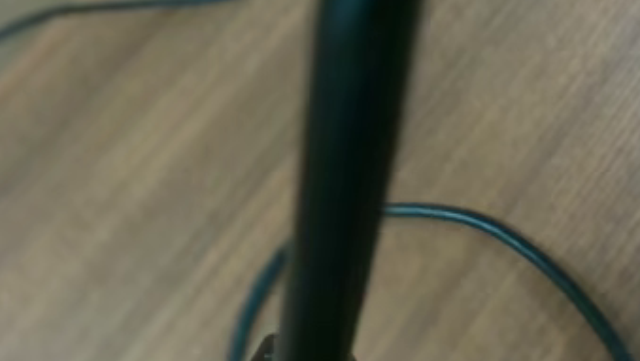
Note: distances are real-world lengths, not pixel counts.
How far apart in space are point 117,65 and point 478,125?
0.219 meters

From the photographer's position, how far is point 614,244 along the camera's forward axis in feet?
0.726

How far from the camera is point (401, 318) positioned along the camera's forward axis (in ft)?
0.767

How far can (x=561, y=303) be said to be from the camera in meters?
0.218

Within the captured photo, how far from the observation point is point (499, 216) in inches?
9.46

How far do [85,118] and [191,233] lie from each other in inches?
4.55

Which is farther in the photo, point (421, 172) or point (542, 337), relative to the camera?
point (421, 172)

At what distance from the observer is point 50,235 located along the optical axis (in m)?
0.314

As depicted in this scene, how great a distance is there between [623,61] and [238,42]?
0.631 feet

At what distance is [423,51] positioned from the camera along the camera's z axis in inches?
11.45

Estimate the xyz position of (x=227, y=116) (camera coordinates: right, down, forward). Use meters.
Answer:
(-0.047, -0.033, 0.312)

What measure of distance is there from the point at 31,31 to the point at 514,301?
0.354 meters

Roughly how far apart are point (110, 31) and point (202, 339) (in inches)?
8.61

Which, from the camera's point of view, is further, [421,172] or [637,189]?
[421,172]

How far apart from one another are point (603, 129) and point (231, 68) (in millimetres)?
186

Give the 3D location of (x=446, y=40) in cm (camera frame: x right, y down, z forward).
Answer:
(6.0, -6.7, 28.9)

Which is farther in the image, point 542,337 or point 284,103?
point 284,103

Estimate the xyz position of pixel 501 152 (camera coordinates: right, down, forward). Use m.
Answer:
(0.074, -0.012, 0.253)

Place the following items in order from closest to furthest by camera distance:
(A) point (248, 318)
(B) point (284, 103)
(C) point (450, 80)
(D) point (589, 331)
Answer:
(D) point (589, 331) → (A) point (248, 318) → (C) point (450, 80) → (B) point (284, 103)

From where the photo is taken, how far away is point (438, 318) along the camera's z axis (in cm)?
22.9

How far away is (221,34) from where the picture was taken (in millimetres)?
345

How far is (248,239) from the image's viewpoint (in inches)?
10.76

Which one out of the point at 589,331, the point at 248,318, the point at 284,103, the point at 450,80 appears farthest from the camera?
the point at 284,103
